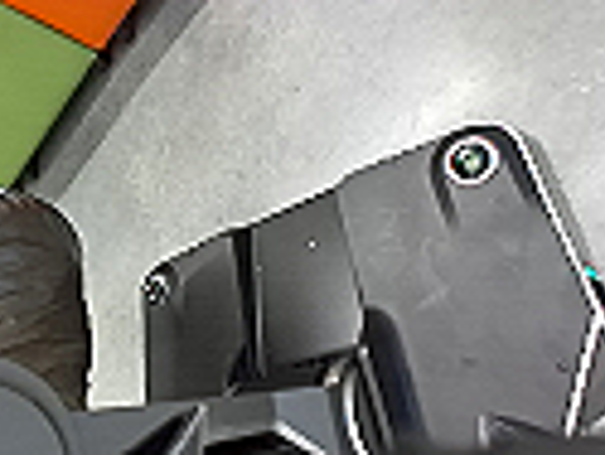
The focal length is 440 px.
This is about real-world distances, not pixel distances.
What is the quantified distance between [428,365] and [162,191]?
36.27 inches

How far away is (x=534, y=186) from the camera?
470 millimetres

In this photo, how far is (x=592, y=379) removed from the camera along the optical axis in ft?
1.362

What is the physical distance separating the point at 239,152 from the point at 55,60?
0.634 meters

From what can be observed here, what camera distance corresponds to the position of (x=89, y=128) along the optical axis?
143.1cm

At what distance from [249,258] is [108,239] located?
76.8 centimetres

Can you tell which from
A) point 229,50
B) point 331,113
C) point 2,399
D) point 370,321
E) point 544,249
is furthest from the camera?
point 229,50

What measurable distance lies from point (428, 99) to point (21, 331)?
2.432ft

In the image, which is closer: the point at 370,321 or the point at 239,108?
the point at 370,321

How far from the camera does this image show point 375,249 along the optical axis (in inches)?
21.63

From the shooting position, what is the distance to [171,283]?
2.427 feet

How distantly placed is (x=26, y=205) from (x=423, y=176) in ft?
1.487

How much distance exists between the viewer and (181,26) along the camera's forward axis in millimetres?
1246

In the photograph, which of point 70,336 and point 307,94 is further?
point 307,94

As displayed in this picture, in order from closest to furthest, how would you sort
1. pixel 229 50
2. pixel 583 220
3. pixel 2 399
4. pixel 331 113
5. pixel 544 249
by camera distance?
pixel 2 399 → pixel 544 249 → pixel 583 220 → pixel 331 113 → pixel 229 50

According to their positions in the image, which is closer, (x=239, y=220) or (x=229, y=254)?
(x=229, y=254)

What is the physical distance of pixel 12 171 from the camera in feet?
4.626

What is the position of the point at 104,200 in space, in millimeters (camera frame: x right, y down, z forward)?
(-615, -83, 1332)

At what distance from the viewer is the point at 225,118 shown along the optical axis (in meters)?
1.102

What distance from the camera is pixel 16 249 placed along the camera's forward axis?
0.430 m

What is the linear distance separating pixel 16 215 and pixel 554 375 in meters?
0.556

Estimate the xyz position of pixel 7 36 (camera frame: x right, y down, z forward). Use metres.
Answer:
(-0.752, -0.489, 1.081)

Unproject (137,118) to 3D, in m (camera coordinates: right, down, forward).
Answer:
(-0.495, -0.328, 1.296)
